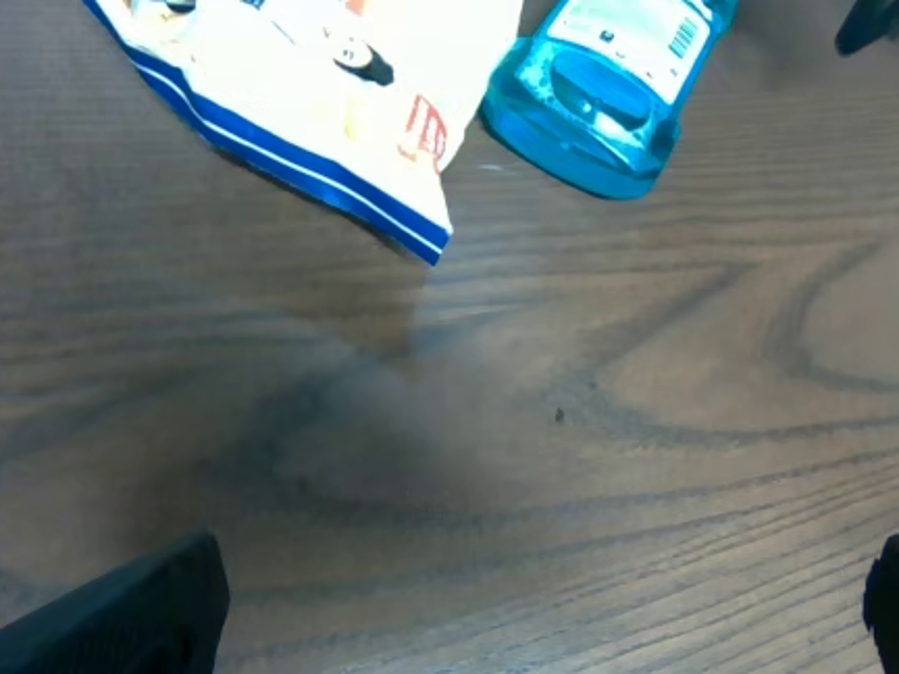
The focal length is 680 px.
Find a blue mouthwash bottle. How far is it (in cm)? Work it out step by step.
Location: (592, 84)
Edge pixels: (542, 27), (688, 93)
Apparent size = sqrt((688 - 542)^2 + (93 - 27)^2) = 160 px
Real size ≈ 6.4 cm
Distance = focal length * real size / apparent size = 680 * 6.4 / 160 = 27.2 cm
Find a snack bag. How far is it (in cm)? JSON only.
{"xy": [323, 61], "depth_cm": 20.5}
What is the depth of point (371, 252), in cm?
24.0
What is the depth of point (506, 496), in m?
0.222
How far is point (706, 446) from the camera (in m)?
0.251
